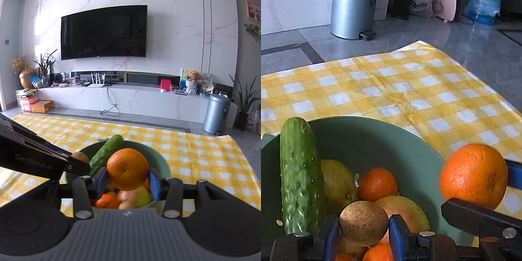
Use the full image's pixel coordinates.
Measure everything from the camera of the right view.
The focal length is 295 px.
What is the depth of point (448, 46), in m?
1.696
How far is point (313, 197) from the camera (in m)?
0.234
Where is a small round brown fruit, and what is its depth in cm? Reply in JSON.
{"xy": [364, 221], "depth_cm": 14.1}
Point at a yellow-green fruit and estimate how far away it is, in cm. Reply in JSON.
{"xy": [340, 181], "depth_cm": 28.0}
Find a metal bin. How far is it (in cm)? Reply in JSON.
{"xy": [356, 2], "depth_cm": 141.3}
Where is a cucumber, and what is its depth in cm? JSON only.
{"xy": [301, 179], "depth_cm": 23.7}
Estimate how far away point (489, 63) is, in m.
1.614
